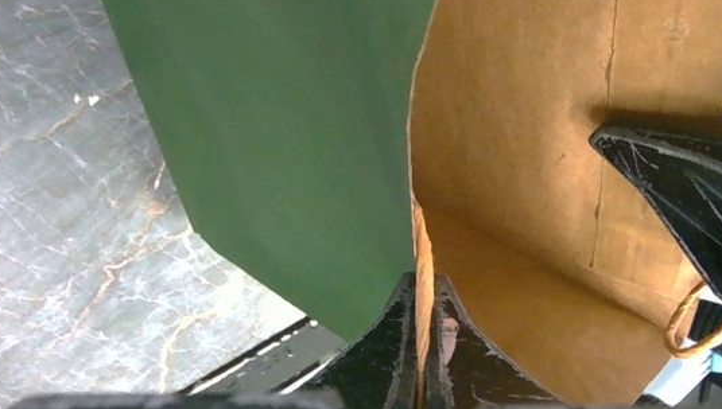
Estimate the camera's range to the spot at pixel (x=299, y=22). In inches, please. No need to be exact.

6 inches

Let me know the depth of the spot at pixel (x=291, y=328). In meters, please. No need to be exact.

0.46 meters

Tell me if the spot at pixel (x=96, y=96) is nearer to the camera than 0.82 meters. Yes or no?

Yes

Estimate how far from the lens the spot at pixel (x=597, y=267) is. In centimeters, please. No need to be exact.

25 centimeters

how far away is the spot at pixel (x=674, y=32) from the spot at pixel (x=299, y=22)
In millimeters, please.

117 millimeters

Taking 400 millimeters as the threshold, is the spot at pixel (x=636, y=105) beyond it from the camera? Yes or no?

No

